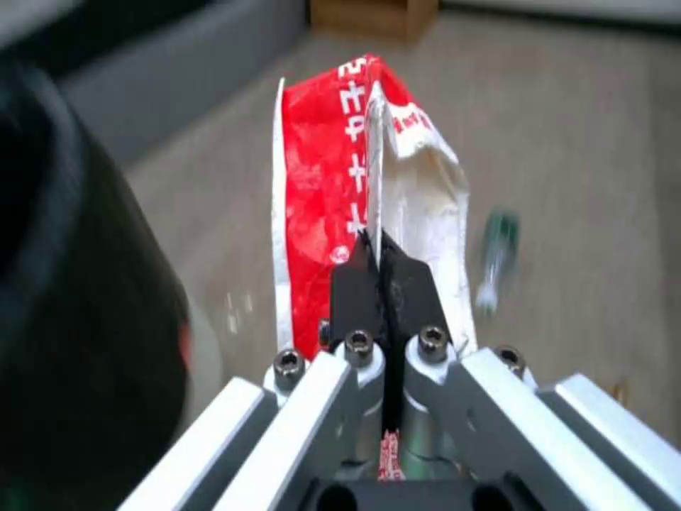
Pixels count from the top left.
the surface at <626, 113> vs the surface at <567, 250> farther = the surface at <626, 113>
depth reading for the surface at <194, 288> = 24.5 in
the surface at <370, 35> depth estimate = 47.9 in
the surface at <248, 166> distance to camera = 32.3 in
the surface at <641, 165> depth (from camera) = 28.8 in
